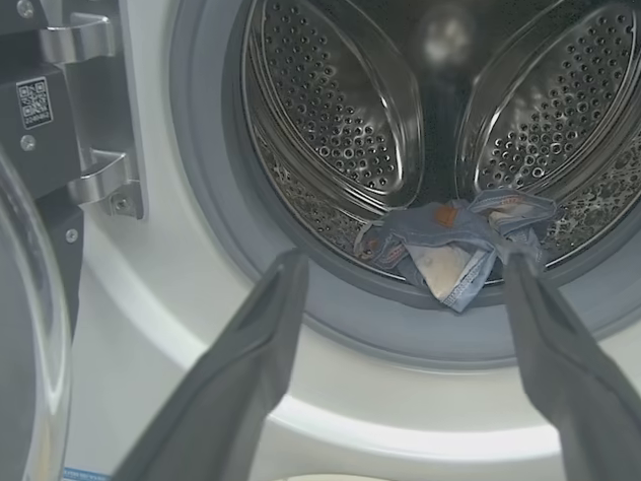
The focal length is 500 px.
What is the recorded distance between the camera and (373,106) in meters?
0.605

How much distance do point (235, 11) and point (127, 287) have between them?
0.201 metres

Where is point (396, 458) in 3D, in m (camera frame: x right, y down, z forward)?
(0.060, 0.174, 0.406)

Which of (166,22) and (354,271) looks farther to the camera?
(354,271)

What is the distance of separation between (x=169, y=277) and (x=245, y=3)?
190 millimetres

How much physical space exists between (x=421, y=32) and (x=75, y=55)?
0.394 m

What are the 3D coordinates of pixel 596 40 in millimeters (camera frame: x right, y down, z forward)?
(301, -222, 498)

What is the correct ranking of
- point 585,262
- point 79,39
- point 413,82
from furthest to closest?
point 413,82 > point 585,262 > point 79,39

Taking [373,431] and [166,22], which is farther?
[373,431]

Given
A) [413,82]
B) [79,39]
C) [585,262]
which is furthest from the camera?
[413,82]

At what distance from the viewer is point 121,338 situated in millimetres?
381

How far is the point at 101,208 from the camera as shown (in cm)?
34.0

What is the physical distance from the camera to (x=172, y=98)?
0.287 m

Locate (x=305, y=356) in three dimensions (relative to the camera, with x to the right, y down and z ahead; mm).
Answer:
(-10, 87, 391)

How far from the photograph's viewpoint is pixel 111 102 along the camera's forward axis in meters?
0.292

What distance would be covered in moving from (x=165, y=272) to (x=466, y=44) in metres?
0.403

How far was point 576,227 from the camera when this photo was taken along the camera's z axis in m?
0.383

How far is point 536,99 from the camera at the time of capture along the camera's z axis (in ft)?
1.841

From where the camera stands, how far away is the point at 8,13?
0.222 meters

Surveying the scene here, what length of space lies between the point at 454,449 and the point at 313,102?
0.410 metres

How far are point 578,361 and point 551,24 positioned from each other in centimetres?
55.1

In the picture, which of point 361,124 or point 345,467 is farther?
point 361,124

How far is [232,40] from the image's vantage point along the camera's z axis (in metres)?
0.269
